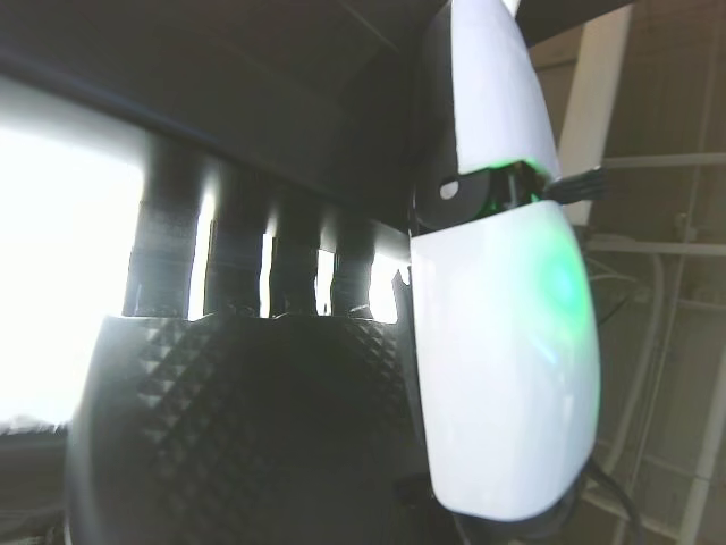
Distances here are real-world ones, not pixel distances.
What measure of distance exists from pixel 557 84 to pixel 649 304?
1.16 metres

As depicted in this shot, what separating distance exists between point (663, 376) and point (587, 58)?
1.57m

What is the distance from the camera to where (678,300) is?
1.81m

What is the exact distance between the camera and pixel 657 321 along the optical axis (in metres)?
1.82

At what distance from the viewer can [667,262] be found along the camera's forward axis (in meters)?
1.83

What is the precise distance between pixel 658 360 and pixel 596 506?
812 millimetres

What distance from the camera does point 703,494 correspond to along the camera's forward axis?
1.49 meters

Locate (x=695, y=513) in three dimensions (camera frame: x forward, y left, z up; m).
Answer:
(1.498, -1.325, -0.883)

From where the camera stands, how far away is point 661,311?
71.76 inches

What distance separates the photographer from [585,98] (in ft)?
5.54

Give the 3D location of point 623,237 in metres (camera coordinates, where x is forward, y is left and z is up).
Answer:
(1.805, -1.203, 0.299)

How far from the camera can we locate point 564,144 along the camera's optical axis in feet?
5.63

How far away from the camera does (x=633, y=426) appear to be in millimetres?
1882

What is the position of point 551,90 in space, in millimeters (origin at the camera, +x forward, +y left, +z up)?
(1767, -841, 995)

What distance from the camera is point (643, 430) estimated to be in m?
1.86
